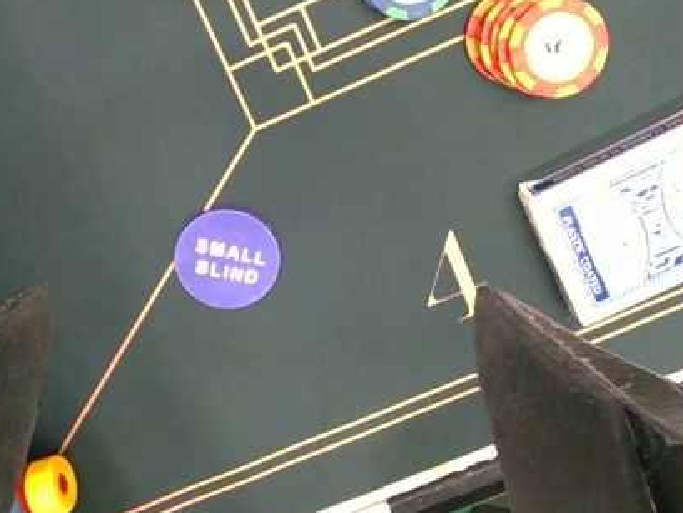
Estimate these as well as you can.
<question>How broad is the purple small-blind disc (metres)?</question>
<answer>about 0.047 m</answer>
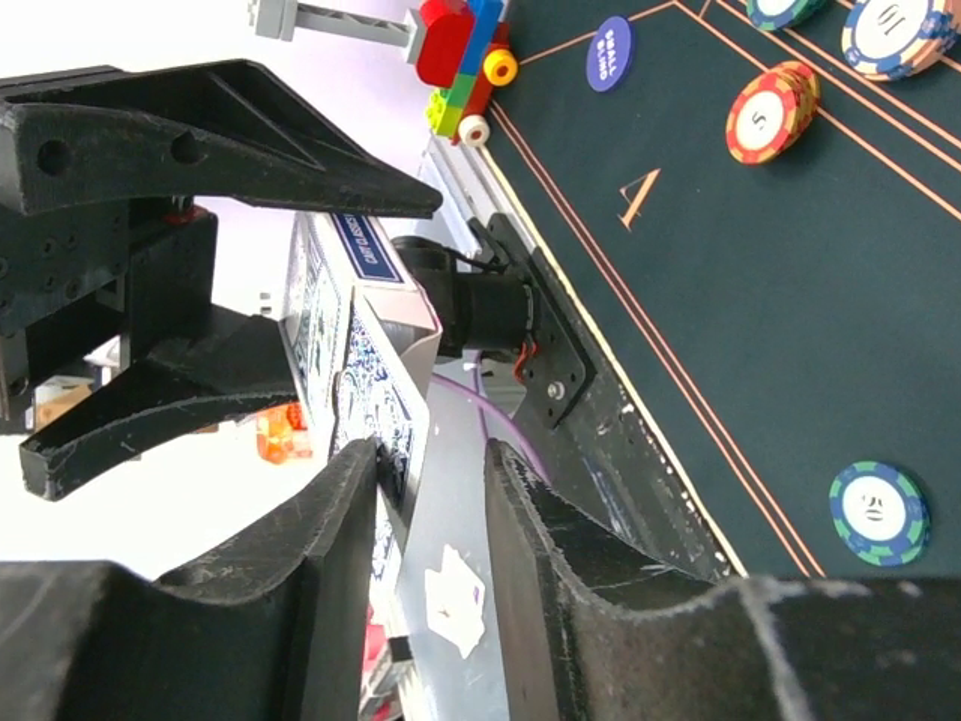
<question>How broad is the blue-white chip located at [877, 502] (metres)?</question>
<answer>about 0.038 m</answer>
